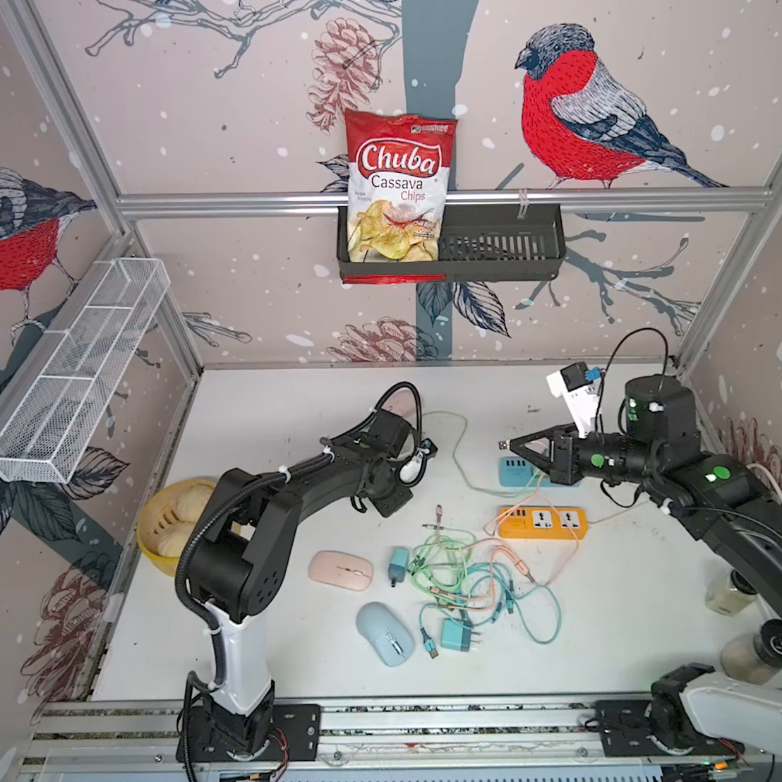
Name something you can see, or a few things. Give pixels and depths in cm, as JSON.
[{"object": "flat pink wireless mouse", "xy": [330, 567], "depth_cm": 89.7}, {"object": "teal multi-head charging cable", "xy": [464, 605], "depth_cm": 85.5}, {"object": "aluminium frame corner post", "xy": [41, 58], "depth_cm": 75.6}, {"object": "Chuba cassava chips bag", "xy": [399, 167], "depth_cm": 84.5}, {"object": "aluminium back crossbar", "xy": [447, 197], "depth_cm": 88.8}, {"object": "aluminium front rail", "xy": [346, 749], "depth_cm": 73.6}]
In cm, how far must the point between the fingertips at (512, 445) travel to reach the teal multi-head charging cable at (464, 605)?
31.8
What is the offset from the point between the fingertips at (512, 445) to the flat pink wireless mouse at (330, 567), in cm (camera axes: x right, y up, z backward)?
-28.2, -22.7, -18.7
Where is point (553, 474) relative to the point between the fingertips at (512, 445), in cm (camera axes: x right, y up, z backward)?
3.5, -3.0, 7.9
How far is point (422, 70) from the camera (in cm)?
82.1
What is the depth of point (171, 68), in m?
0.809
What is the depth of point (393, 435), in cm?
79.9
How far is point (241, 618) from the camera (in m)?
0.519
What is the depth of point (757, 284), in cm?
101.9
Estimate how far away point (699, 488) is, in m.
0.508
